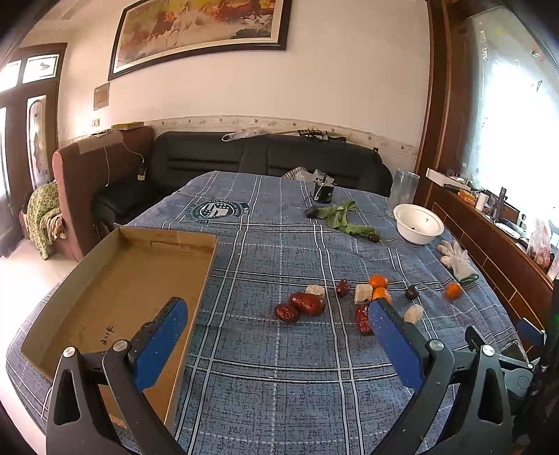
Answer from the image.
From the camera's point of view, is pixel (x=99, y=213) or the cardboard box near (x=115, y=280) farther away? Pixel (x=99, y=213)
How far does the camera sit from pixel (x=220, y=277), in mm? About 309 millimetres
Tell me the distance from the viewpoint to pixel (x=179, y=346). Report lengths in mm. About 193 millimetres
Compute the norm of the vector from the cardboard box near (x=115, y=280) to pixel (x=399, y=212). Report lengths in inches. About 25.0 inches
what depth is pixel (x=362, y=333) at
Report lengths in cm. About 24.1 centimetres
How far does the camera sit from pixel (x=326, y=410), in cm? About 15.5 centimetres
